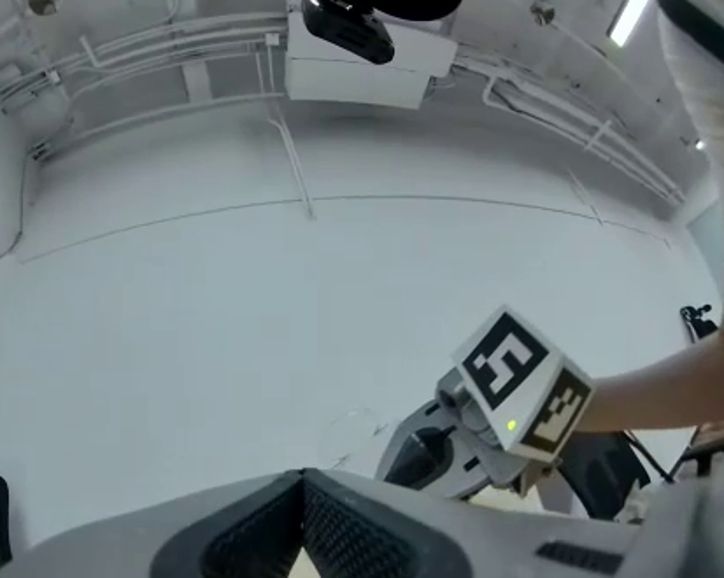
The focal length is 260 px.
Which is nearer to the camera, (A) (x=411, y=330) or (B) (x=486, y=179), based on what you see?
(A) (x=411, y=330)

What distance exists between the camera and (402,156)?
165.0 centimetres

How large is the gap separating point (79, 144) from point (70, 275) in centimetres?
118.4

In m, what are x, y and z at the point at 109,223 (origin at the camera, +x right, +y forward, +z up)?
(-1.201, 0.946, 0.399)

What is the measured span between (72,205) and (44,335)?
79.9 centimetres

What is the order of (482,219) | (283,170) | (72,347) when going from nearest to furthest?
(72,347) → (283,170) → (482,219)

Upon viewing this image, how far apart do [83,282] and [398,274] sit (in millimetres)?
1434

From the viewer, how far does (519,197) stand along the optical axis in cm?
183.7

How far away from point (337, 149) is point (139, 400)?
1623 millimetres

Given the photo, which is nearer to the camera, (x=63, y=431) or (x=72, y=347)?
(x=63, y=431)

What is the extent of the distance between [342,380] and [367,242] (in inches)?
25.17

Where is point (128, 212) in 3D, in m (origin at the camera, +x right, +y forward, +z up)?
(-1.112, 0.999, 0.445)

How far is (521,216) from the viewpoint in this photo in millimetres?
1726

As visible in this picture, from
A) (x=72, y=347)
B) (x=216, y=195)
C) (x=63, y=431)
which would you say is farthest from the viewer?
(x=216, y=195)

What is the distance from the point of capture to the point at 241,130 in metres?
1.441

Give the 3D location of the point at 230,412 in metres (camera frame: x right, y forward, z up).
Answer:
(-0.432, 0.745, -0.413)

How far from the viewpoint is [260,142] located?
4.641 ft

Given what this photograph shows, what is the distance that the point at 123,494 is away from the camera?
0.481m

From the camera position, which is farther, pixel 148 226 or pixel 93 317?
pixel 148 226

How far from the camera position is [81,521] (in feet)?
1.176

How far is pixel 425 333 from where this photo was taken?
1.108m

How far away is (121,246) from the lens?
911 millimetres

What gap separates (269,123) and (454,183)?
3.901ft
